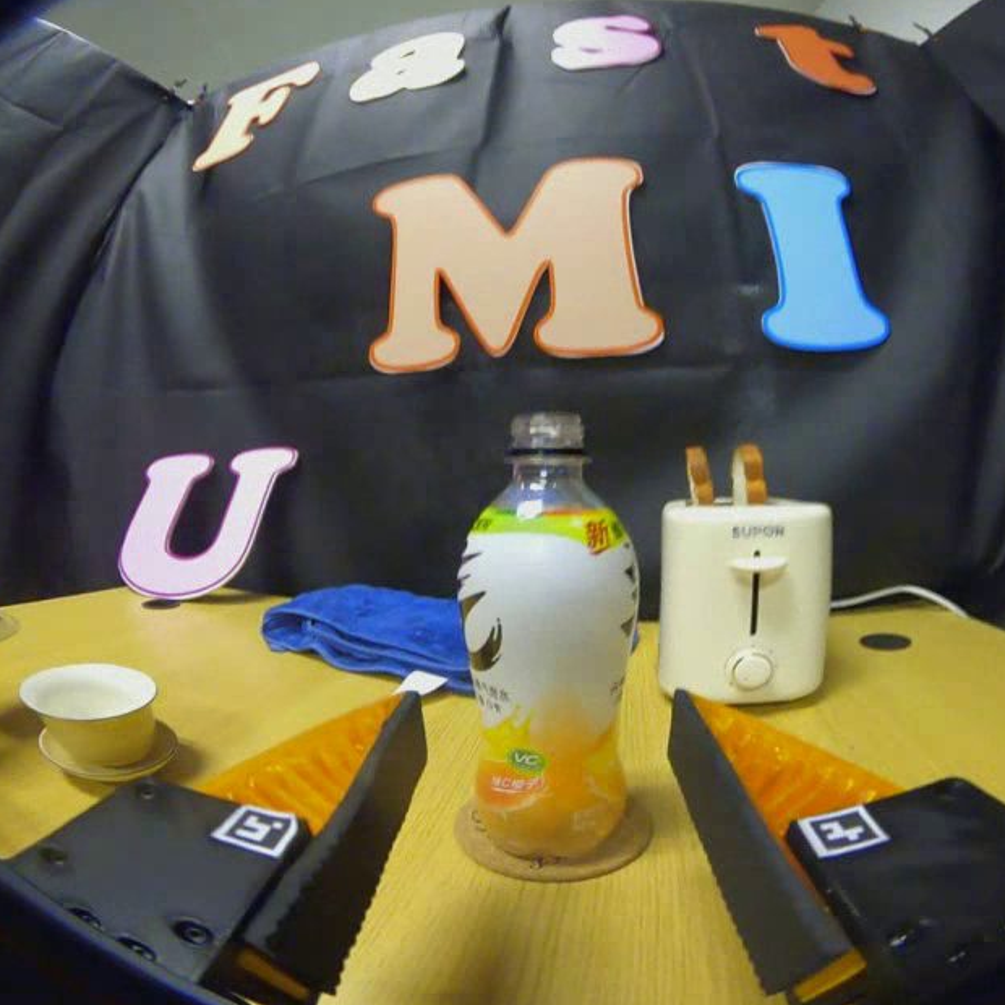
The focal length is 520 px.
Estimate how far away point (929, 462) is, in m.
0.532
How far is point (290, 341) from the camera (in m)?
0.647
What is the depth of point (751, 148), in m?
0.552
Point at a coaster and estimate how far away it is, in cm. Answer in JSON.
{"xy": [551, 869], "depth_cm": 17.4}
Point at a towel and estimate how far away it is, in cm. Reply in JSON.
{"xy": [380, 629], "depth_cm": 46.6}
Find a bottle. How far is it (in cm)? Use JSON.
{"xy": [545, 597], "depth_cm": 15.8}
